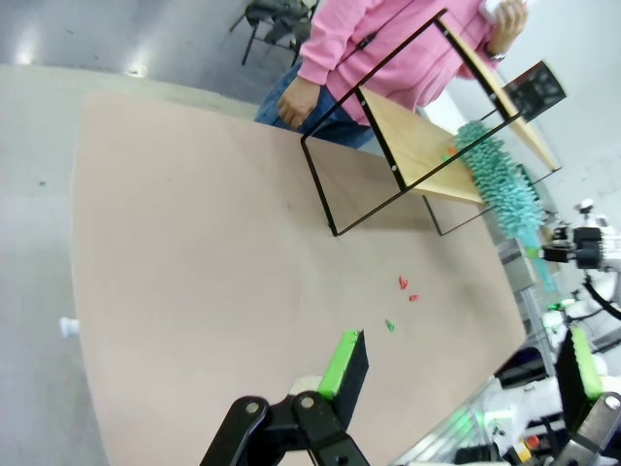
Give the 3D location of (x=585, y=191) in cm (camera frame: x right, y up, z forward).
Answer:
(179.6, 39.9, 184.4)

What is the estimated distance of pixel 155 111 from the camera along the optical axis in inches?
20.99

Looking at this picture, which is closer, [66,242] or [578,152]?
[66,242]

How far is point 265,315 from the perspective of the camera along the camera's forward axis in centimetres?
53.4

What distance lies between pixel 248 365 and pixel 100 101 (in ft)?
1.510

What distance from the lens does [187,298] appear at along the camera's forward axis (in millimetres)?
433

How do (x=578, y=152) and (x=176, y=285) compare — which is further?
(x=578, y=152)

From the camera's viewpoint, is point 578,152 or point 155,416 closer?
point 155,416

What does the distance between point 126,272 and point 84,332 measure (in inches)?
3.82

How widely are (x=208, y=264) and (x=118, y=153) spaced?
0.691 ft

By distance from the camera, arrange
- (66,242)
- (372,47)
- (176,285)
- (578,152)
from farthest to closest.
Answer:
(578,152), (66,242), (372,47), (176,285)

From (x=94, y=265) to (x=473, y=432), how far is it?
2.939ft

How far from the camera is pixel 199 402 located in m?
0.368

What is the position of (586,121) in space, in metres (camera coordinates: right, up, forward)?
(1.816, 0.873, 1.754)

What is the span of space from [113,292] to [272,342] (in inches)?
9.96

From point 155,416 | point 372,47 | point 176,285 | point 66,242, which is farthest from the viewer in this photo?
point 66,242

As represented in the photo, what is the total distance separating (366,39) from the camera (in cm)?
64.8

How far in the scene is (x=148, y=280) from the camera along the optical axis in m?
0.397

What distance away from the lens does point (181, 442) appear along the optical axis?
322mm

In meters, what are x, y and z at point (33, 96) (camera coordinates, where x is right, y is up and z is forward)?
(-1.171, 0.637, 0.995)

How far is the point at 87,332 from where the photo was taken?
30.0 cm

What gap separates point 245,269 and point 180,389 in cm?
23.5

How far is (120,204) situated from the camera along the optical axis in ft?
1.338
